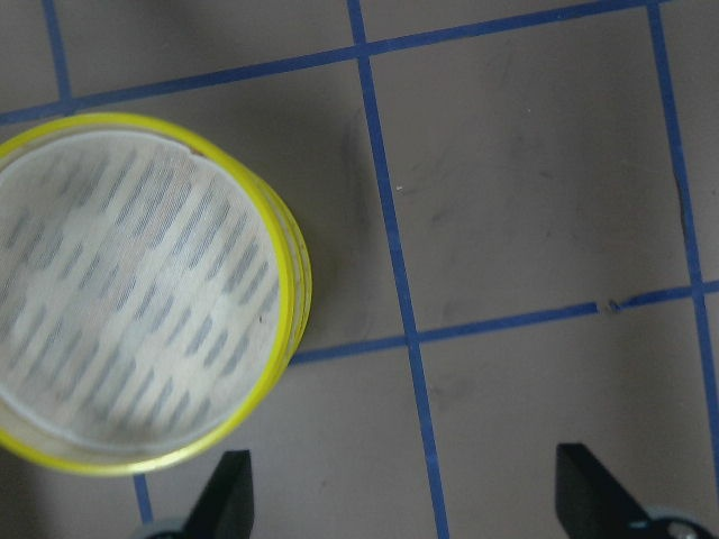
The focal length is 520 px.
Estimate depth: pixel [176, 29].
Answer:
41 centimeters
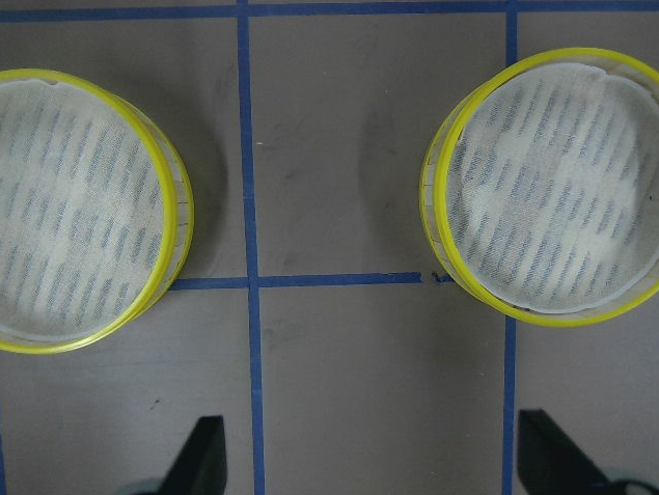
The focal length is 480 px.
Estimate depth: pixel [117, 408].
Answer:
45 centimeters
